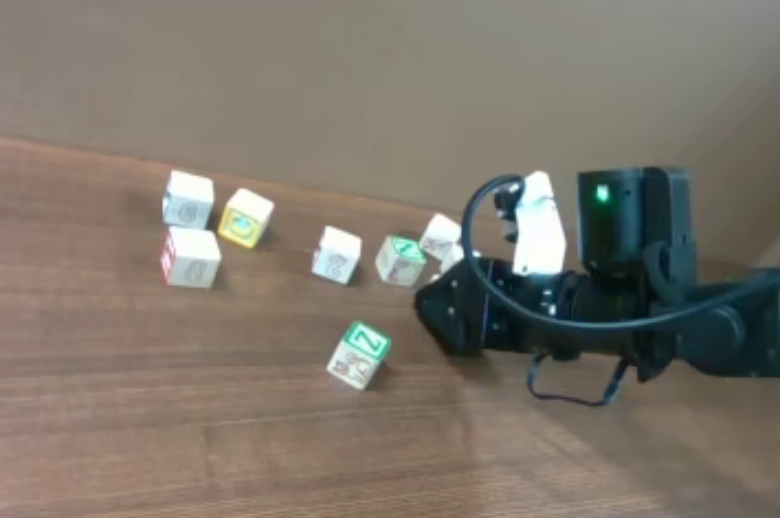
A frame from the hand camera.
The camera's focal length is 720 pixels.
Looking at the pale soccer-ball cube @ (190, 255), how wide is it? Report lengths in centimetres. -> 3.7 centimetres
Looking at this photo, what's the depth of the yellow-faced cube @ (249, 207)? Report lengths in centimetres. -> 54.4 centimetres
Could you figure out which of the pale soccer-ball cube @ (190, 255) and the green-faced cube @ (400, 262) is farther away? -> the green-faced cube
